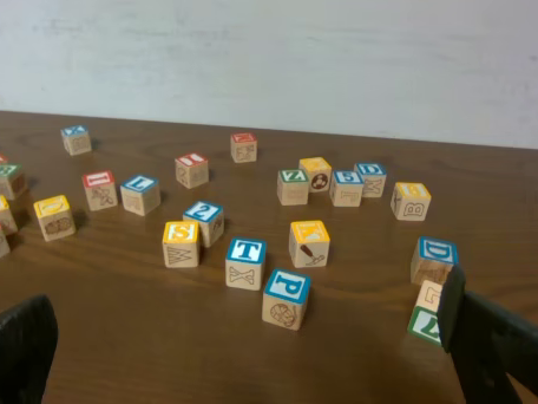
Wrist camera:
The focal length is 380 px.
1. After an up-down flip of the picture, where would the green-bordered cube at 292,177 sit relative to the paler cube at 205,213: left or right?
right
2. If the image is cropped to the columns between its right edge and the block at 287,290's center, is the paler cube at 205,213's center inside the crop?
no
